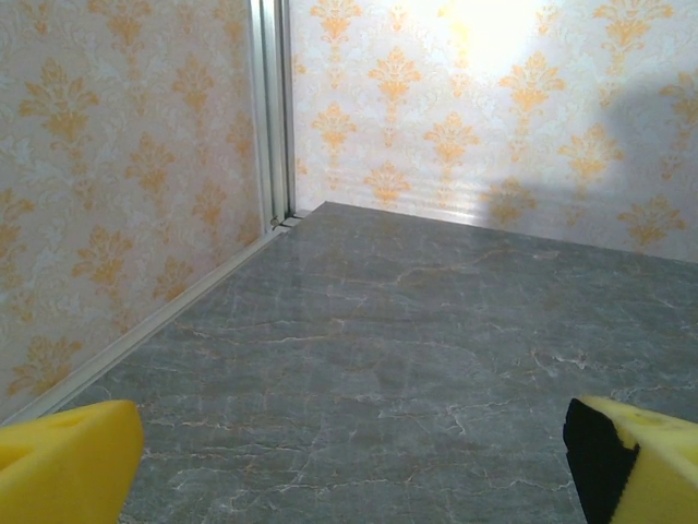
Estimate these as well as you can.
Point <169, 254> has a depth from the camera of 43 centimetres.
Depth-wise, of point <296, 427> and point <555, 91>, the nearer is point <296, 427>.
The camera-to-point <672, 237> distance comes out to 44 centimetres.
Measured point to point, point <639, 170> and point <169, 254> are 48 centimetres apart.
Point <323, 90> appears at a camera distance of 51 centimetres.
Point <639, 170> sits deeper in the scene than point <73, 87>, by 12 centimetres.
